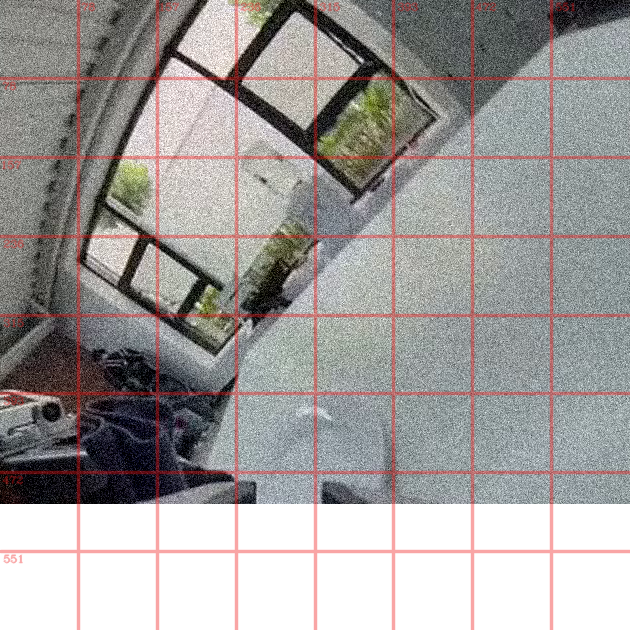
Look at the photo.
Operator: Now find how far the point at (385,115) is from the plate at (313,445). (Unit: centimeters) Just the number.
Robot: 296
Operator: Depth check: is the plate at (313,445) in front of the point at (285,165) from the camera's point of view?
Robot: yes
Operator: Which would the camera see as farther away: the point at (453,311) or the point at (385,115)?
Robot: point at (385,115)
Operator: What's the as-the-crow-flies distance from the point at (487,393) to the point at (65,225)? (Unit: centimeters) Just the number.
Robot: 375
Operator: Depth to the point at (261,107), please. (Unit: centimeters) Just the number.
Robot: 270
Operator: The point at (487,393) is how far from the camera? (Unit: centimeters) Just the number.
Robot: 14
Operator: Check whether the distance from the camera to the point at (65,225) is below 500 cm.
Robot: yes
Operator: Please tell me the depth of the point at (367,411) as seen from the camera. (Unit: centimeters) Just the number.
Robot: 19
